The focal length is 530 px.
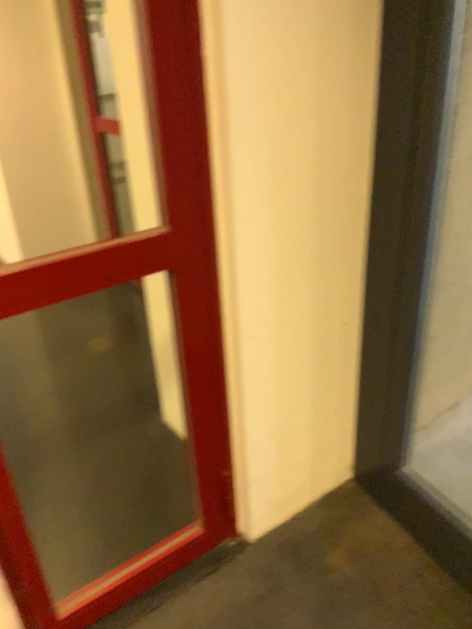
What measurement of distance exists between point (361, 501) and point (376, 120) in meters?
1.30

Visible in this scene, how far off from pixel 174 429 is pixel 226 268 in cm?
93

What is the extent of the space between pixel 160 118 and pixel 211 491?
1.11 meters

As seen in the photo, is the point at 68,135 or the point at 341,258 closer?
the point at 341,258

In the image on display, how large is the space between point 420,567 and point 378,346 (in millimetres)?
698

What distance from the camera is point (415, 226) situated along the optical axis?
4.89 ft

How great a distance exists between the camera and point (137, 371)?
2.73 metres

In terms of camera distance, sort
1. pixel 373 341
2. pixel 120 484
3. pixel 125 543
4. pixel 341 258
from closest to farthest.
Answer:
1. pixel 341 258
2. pixel 373 341
3. pixel 125 543
4. pixel 120 484

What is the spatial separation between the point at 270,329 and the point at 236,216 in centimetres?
37

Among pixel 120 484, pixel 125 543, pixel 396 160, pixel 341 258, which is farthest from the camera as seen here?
pixel 120 484

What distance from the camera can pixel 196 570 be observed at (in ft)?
5.53

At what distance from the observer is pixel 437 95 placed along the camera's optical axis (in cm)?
152

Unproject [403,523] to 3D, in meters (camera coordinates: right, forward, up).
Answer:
(0.54, 1.71, -0.70)

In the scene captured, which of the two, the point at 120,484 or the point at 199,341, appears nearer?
the point at 199,341

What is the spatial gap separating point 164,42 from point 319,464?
141cm

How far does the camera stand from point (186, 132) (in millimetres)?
1206

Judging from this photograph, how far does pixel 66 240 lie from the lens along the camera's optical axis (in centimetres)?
386

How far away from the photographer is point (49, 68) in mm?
3357

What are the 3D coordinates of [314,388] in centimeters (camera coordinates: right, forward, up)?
(25, 166, -25)

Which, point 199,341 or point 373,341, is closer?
point 199,341

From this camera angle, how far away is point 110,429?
232 cm

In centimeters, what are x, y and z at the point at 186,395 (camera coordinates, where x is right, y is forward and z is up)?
(-13, 147, -24)

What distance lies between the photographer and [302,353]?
1.54m
